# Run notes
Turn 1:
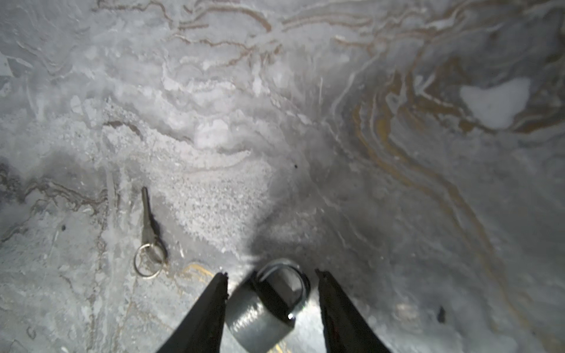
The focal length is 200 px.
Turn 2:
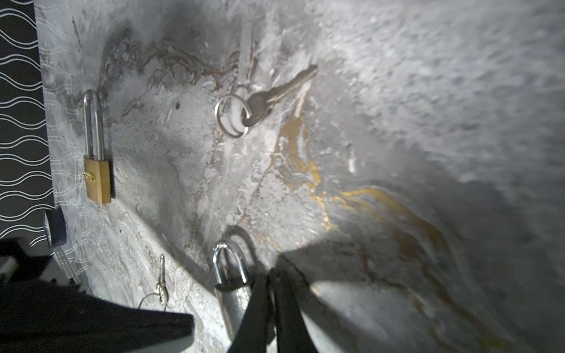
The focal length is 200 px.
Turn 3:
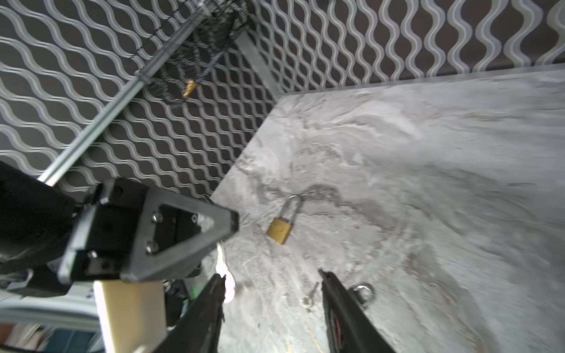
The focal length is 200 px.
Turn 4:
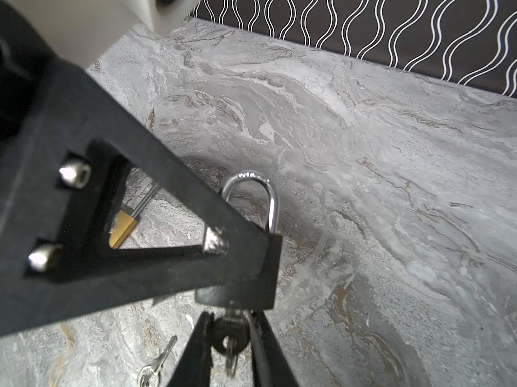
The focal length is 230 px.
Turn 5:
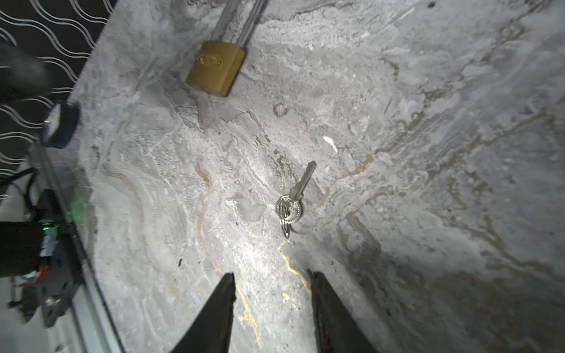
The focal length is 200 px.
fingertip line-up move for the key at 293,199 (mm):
right 17; up 9
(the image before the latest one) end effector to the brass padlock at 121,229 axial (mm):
149
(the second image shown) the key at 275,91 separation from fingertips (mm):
84
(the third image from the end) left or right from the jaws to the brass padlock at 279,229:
right
